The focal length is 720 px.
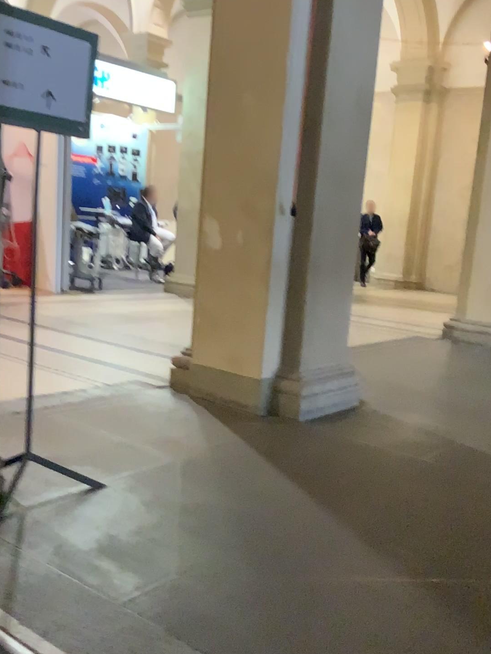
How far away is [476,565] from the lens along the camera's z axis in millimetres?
2533

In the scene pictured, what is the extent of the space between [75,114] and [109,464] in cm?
153

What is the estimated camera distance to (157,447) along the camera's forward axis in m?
3.62

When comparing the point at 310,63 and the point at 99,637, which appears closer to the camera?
the point at 99,637

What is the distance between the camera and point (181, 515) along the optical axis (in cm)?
281

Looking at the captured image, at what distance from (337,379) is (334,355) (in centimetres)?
16

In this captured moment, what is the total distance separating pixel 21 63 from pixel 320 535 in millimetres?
2039

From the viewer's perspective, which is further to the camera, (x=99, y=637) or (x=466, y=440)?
(x=466, y=440)

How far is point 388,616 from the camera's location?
217 centimetres

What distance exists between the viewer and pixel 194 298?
4643 mm

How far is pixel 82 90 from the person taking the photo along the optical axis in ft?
9.28

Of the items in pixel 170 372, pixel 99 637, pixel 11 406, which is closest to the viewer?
pixel 99 637

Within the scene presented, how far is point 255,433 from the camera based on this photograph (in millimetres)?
4008

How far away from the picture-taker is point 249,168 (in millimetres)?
4268

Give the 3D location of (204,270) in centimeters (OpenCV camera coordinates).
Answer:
(-25, -35, 449)

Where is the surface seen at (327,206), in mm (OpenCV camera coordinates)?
(492, -728, 4329)

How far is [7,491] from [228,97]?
2.61 meters

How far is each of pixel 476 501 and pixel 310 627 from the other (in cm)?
137

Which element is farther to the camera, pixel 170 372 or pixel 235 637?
pixel 170 372

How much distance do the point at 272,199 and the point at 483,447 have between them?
1.85 m

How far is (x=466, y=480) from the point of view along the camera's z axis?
343 cm

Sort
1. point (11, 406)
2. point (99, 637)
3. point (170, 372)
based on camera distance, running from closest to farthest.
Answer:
point (99, 637), point (11, 406), point (170, 372)

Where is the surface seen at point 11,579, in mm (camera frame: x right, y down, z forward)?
(-717, 775, 2238)
